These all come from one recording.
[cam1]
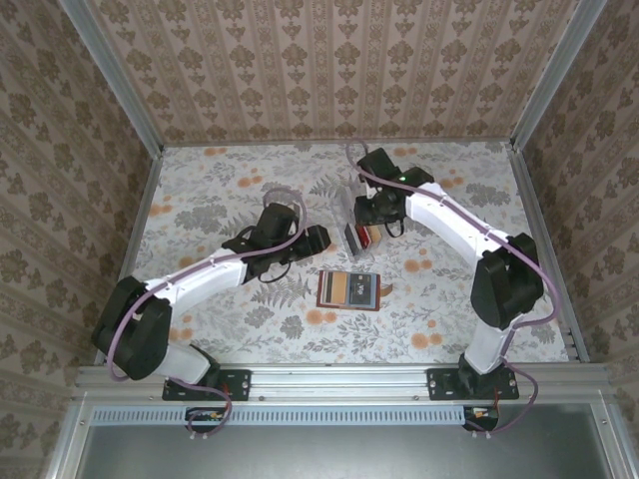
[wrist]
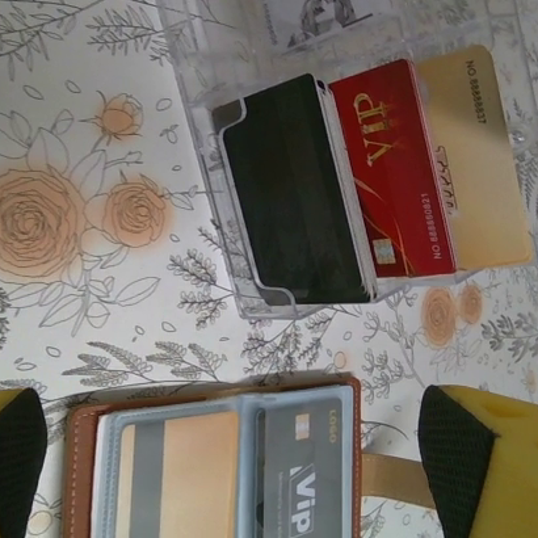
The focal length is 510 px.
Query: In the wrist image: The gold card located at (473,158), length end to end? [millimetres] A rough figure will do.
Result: 87
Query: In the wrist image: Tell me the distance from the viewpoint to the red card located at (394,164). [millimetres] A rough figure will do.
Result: 207
